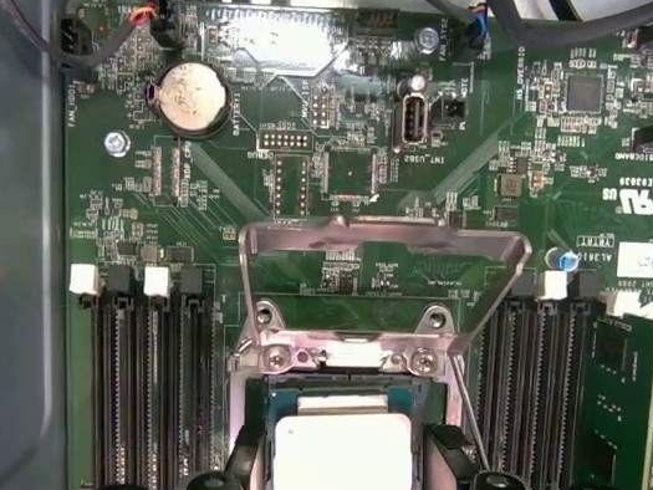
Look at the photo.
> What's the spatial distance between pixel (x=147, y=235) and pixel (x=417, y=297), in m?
The distance separating pixel (x=147, y=235) and pixel (x=417, y=297) is roughly 0.089 meters.
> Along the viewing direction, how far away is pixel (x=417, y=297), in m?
The distance from the camera to pixel (x=417, y=297) is 0.162 meters.
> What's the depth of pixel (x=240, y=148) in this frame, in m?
The depth of pixel (x=240, y=148) is 0.156 meters.
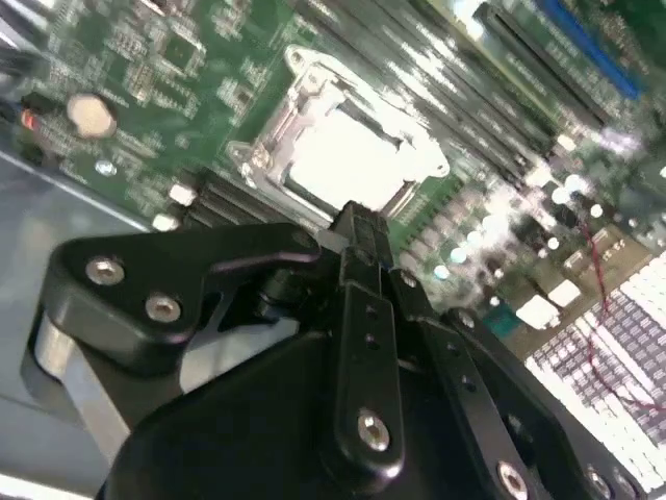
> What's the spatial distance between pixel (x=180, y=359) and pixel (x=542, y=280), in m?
The distance separating pixel (x=180, y=359) and pixel (x=542, y=280) is roughly 0.240 meters.
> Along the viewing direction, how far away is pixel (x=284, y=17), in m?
The distance from the camera to pixel (x=284, y=17) is 0.188 meters.
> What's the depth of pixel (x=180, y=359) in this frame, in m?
The depth of pixel (x=180, y=359) is 0.074 meters.
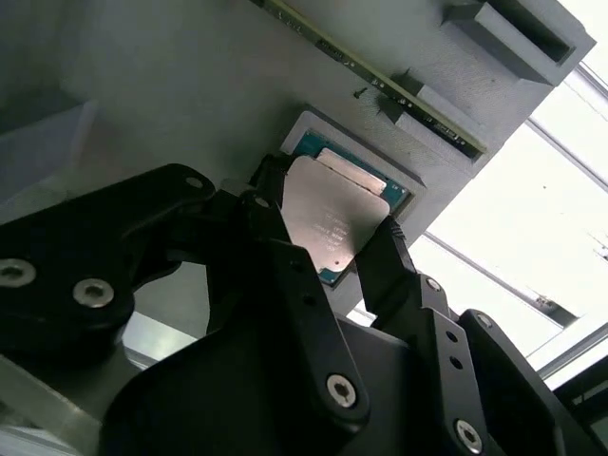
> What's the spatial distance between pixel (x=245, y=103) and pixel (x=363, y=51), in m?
The distance separating pixel (x=245, y=103) and pixel (x=363, y=51) is roughly 0.046 meters.
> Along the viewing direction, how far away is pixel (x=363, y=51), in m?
The distance from the camera to pixel (x=363, y=51) is 0.131 meters.
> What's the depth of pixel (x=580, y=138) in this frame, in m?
The depth of pixel (x=580, y=138) is 0.152 meters.
